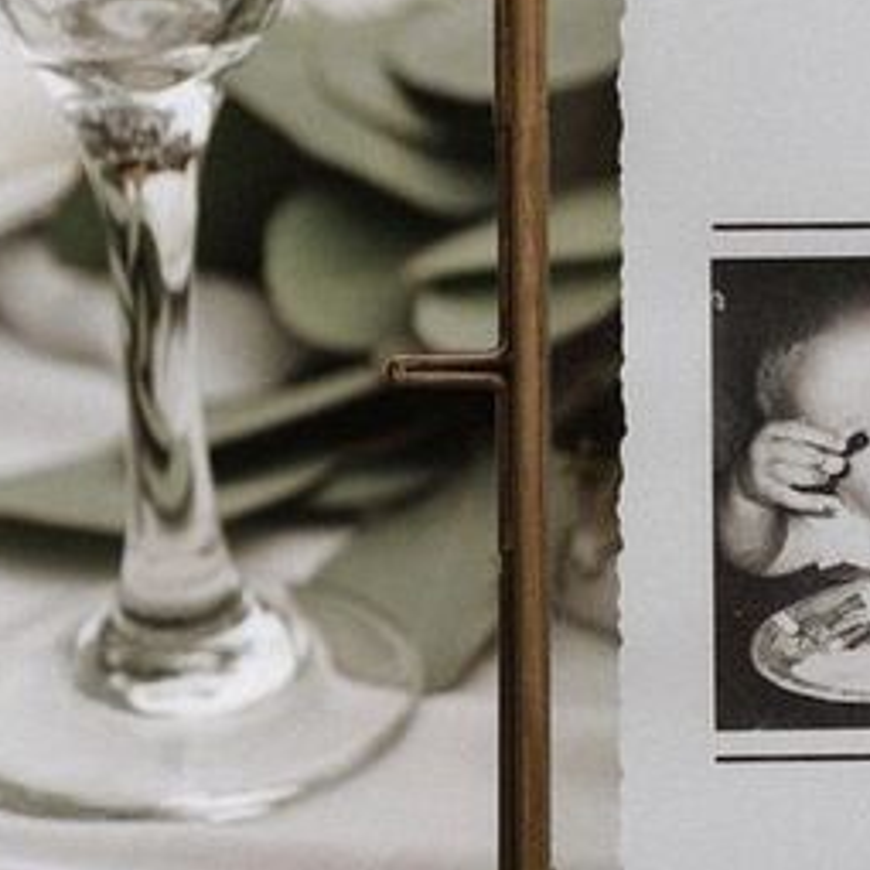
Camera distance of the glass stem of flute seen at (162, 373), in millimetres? Estimated at 699 mm.
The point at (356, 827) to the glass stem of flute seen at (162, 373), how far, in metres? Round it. They're about 0.06 m apart.
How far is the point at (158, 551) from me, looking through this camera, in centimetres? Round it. I'd say 72 cm.
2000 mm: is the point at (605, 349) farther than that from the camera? No.
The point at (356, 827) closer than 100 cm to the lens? Yes.
